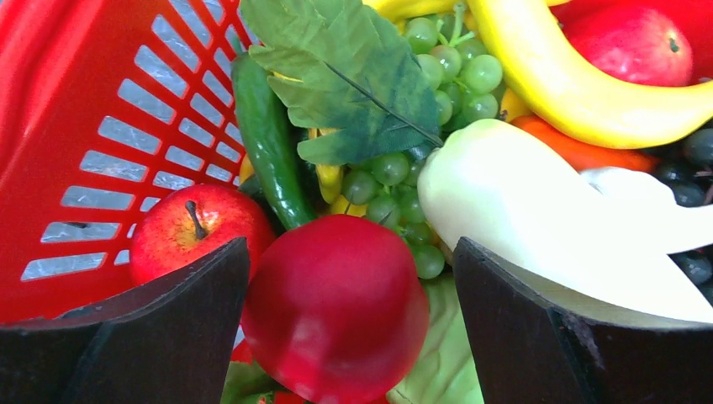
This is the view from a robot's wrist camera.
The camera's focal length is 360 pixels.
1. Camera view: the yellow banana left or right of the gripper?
Right
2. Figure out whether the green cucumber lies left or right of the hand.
Left
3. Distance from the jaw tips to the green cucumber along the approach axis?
2.7 inches
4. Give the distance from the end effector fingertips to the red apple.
3.2 inches
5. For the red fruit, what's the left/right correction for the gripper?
0.2 inches to the left
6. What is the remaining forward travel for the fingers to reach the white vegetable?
0.4 inches
